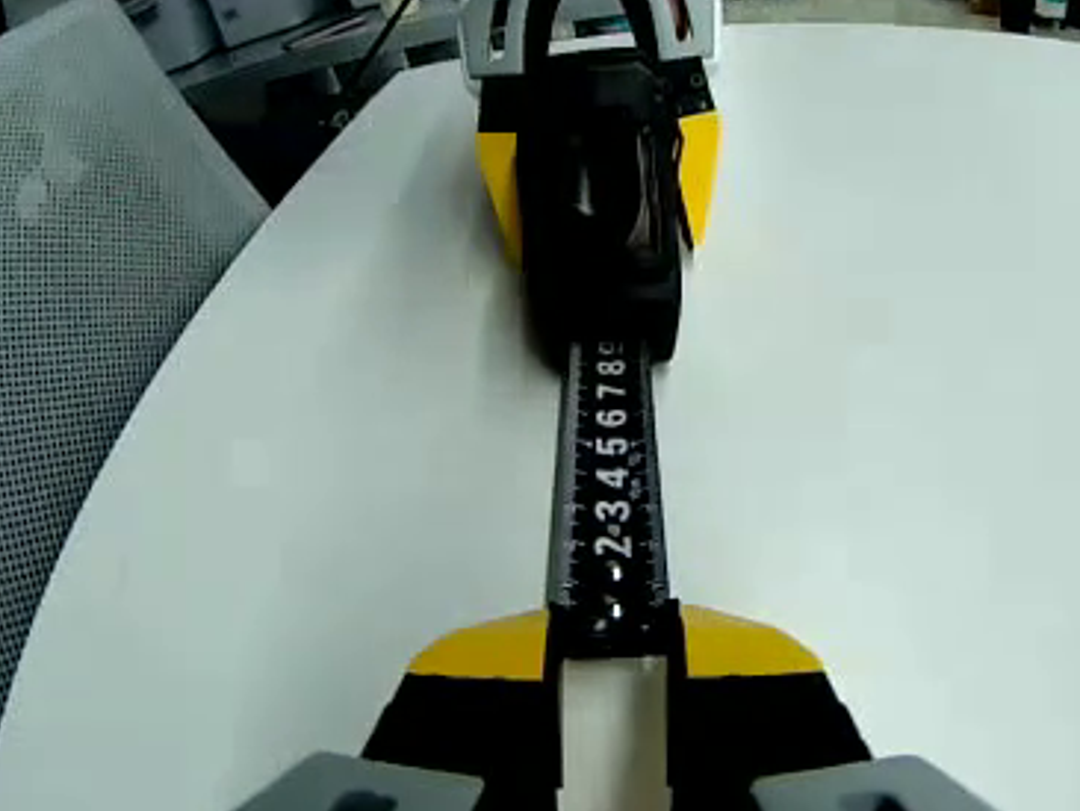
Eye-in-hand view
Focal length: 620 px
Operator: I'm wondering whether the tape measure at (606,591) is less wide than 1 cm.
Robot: No.
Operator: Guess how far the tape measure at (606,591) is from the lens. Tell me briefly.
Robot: Estimated at 12.5 cm.
